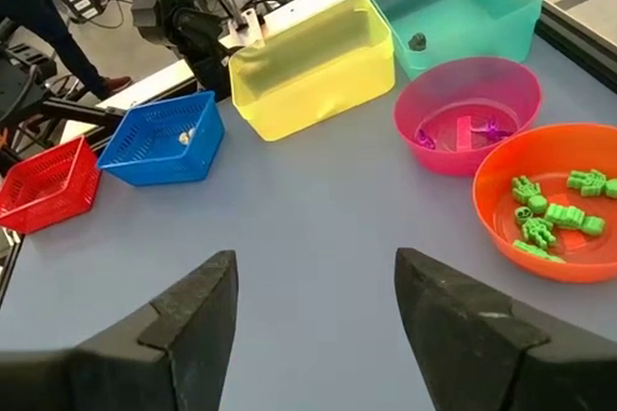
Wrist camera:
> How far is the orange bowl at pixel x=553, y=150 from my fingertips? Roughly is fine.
Around 29 cm
